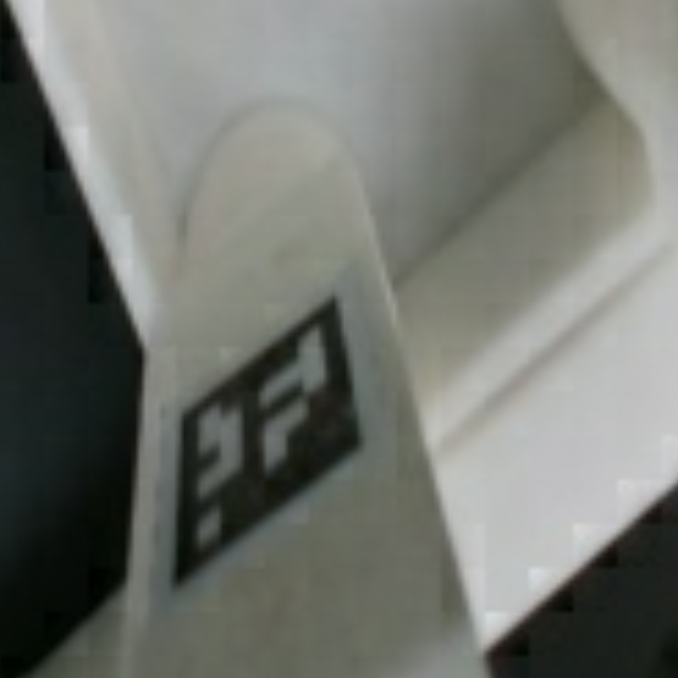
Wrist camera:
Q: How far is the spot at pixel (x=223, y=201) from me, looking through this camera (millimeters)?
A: 134
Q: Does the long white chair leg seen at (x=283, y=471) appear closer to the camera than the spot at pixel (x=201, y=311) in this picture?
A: Yes.
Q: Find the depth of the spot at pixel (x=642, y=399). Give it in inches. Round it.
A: 5
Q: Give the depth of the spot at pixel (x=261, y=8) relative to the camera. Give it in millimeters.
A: 139
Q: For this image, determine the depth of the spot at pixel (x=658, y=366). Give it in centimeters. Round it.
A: 13
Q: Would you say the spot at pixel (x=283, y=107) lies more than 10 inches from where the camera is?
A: No.
